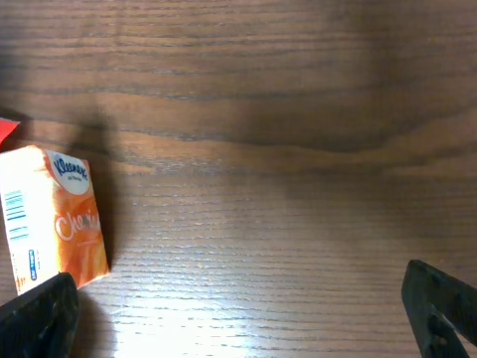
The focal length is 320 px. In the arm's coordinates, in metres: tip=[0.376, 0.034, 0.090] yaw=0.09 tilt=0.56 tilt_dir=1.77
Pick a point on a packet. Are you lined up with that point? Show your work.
Packet: pixel (49, 203)
Going straight down, the gripper lands at: (244, 257)
Offset right in the picture: about -0.093 m
Offset up in the picture: about 0.029 m
Picture right, in the arm's axes = (cos(yaw), sin(yaw)) = (cos(0.09), sin(0.09)) = (0.996, 0.090)
Picture up, in the arm's axes = (-sin(yaw), cos(yaw)) = (-0.090, 0.996)
Move = offset right * picture right + offset up * picture up = -0.093 * (0.996, 0.090) + 0.029 * (-0.090, 0.996) = (-0.095, 0.021) m
Target = tip + move = (0.376, 0.034) + (-0.095, 0.021) = (0.281, 0.055) m
Distance to move = sqrt((-0.095)^2 + 0.021^2) = 0.097 m
Lined up (within 0.02 m)? 0.097 >= 0.02, so no
